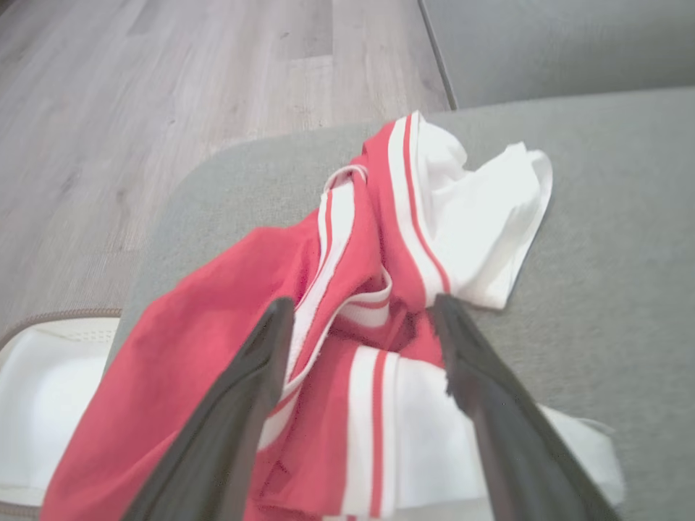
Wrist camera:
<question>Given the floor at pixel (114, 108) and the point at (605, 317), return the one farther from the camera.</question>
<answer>the floor at pixel (114, 108)</answer>
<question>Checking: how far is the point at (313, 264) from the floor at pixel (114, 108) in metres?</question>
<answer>about 1.227 m</answer>
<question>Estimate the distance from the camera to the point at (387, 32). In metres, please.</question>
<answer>about 1.085 m</answer>
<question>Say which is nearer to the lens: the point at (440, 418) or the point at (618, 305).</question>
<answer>the point at (440, 418)</answer>
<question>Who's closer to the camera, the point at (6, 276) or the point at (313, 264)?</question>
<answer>the point at (313, 264)</answer>
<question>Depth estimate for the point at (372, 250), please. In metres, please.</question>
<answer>about 0.151 m</answer>
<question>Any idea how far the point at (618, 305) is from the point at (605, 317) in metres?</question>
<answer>about 0.010 m</answer>
